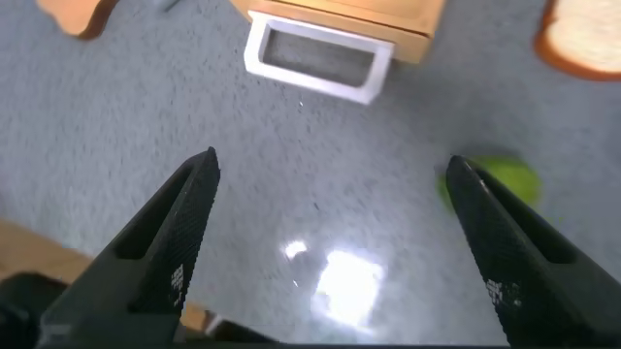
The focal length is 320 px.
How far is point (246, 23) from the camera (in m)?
0.37
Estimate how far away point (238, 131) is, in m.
0.38
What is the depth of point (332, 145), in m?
0.35
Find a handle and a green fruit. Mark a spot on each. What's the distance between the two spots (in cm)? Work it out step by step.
Handle: at (361, 93), depth ~ 30.4 cm
Green fruit: at (507, 169), depth ~ 26.9 cm
Difference across the image ~ 14.1 cm
Depth difference = 30.4 - 26.9 = 3.5 cm
Straight-line distance = sqrt(difference across the image**2 + depth difference**2) = sqrt(14.1**2 + 3.5**2) = 14.5 cm
